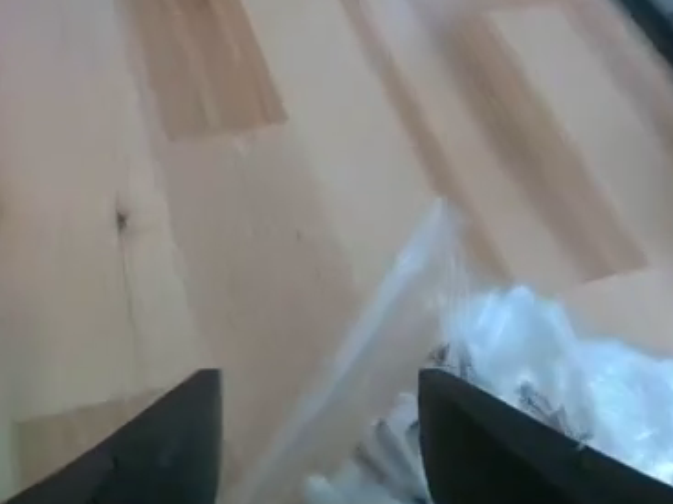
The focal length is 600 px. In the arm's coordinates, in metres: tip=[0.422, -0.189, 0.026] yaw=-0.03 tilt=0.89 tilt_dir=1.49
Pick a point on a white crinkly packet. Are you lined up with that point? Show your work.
White crinkly packet: pixel (585, 405)
Going straight down, the gripper lands at: (310, 447)
Error right in the image ≈ 0.055 m
Error up in the image ≈ 0.004 m
Image right, in the arm's axes = (cos(yaw), sin(yaw)) = (cos(-0.03), sin(-0.03)) = (1.000, -0.030)
Image up, in the arm's axes = (-sin(yaw), cos(yaw)) = (0.030, 1.000)
Move = error right · image right + error up · image up = 0.055 · (1.000, -0.030) + 0.004 · (0.030, 1.000) = (0.055, 0.002) m
Target = tip + move = (0.422, -0.189) + (0.055, 0.002) = (0.477, -0.187) m
Distance to move = √(0.055² + 0.002²) = 0.055 m
Lined up (within 0.02 m)? 0.055 ≥ 0.02, so no
